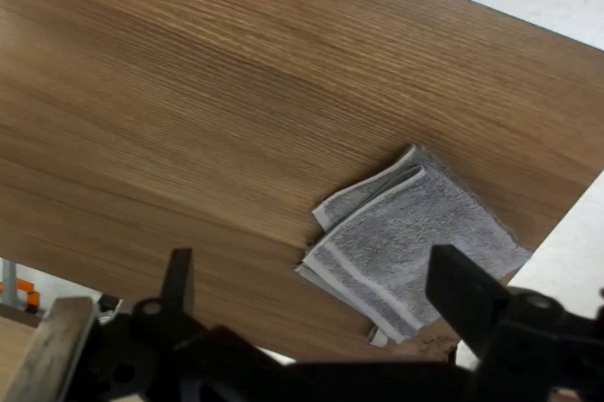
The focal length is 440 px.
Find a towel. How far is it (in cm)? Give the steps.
Position in the image: (409, 209)
Edge pixels: (348, 304), (468, 189)
Size in the image = sqrt((468 - 348)^2 + (304 - 189)^2) = 166 px
Actual size ≈ 18.6 cm
Depth = focal length * actual size / size in the image = 440 * 18.6 / 166 = 49.3 cm
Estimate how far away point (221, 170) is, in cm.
46.7
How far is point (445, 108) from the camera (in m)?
0.406
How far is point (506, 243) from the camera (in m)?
0.451
